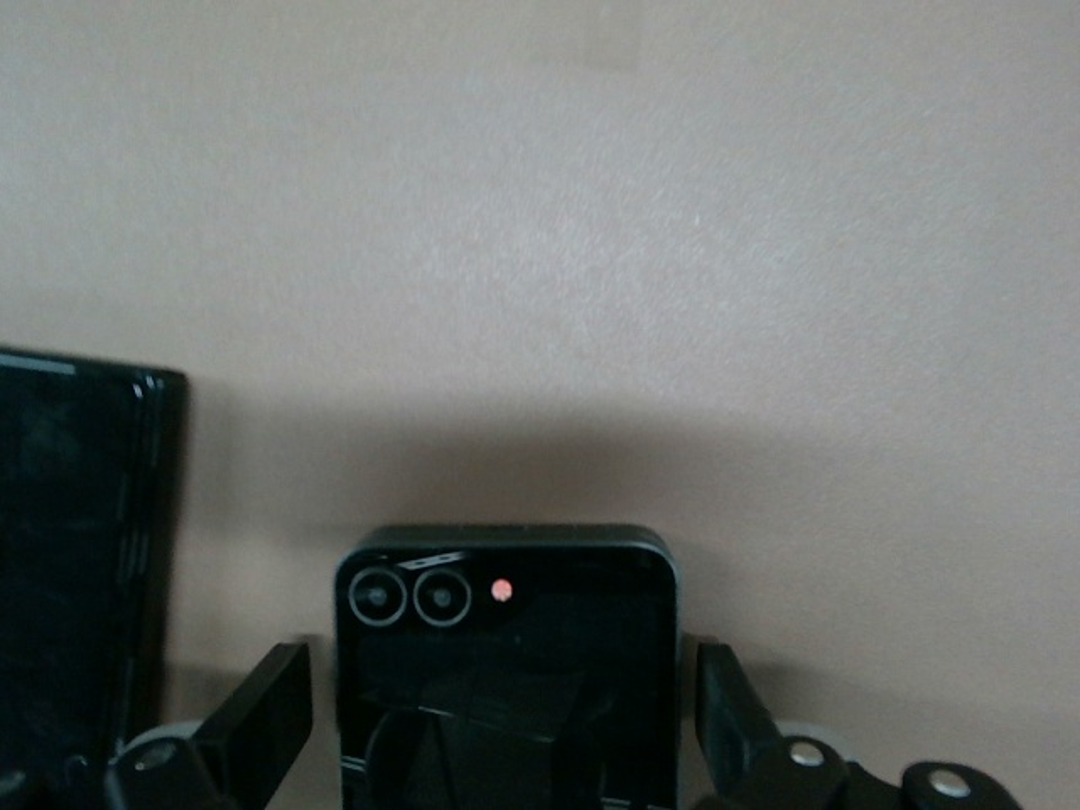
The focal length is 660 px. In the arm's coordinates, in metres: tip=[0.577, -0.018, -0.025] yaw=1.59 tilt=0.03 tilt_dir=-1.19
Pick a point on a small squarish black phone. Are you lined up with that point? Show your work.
Small squarish black phone: pixel (507, 667)
Spot straight below the gripper: (504, 659)
Offset right in the image ≈ 0.004 m
Offset up in the image ≈ 0.014 m
Image right, in the arm's axes = (cos(yaw), sin(yaw)) = (cos(1.59), sin(1.59)) = (-0.019, 1.000)
Image up, in the arm's axes = (-sin(yaw), cos(yaw)) = (-1.000, -0.019)
Move = offset right × image right + offset up × image up = 0.004 × (-0.019, 1.000) + 0.014 × (-1.000, -0.019) = (-0.014, 0.004) m
Goal = tip + move = (0.577, -0.018) + (-0.014, 0.004) = (0.563, -0.014) m
Length of the move = √((-0.014)² + 0.004²) = 0.015 m
Lined up (within 0.02 m)? 0.015 < 0.02, so yes
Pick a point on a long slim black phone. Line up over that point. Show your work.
Long slim black phone: pixel (75, 559)
Spot straight below the gripper: (504, 659)
Offset right in the image ≈ -0.088 m
Offset up in the image ≈ 0.035 m
Image right, in the arm's axes = (cos(yaw), sin(yaw)) = (cos(1.59), sin(1.59)) = (-0.019, 1.000)
Image up, in the arm's axes = (-sin(yaw), cos(yaw)) = (-1.000, -0.019)
Move = offset right × image right + offset up × image up = -0.088 × (-0.019, 1.000) + 0.035 × (-1.000, -0.019) = (-0.033, -0.089) m
Goal = tip + move = (0.577, -0.018) + (-0.033, -0.089) = (0.544, -0.107) m
Length of the move = √((-0.033)² + (-0.089)²) = 0.095 m
Already lined up (within 0.02 m)? 0.095 ≥ 0.02, so no
